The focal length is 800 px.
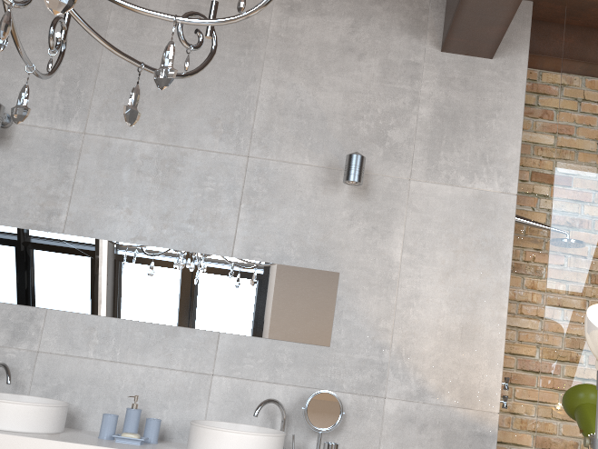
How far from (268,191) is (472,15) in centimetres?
138

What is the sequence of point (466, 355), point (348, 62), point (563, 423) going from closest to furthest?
point (563, 423) < point (466, 355) < point (348, 62)

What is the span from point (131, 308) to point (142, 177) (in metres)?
0.68

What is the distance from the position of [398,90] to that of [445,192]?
612 millimetres

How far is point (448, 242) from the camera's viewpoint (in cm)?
418

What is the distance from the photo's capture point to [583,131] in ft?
11.9

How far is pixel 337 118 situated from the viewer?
4.30 m

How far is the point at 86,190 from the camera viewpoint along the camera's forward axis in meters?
4.22

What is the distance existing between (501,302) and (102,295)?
2.03 meters

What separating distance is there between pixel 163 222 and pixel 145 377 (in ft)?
2.56

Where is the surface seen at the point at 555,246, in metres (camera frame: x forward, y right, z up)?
(3.55, 1.15, -0.10)

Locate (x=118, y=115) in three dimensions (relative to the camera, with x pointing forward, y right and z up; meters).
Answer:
(4.29, -0.95, 0.58)

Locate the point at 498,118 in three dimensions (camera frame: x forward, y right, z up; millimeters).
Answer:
(4308, 1086, 574)

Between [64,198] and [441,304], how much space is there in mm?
2012

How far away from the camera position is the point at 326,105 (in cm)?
431

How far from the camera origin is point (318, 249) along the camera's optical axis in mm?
4173

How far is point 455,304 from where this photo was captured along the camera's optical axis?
4.13 metres

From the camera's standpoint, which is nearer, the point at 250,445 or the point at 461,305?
the point at 250,445

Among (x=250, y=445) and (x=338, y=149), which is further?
(x=338, y=149)

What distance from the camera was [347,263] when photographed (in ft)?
13.6

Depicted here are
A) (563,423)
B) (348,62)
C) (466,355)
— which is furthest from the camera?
(348,62)

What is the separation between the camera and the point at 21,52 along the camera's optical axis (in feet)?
7.75

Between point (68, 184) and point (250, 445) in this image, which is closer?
point (250, 445)
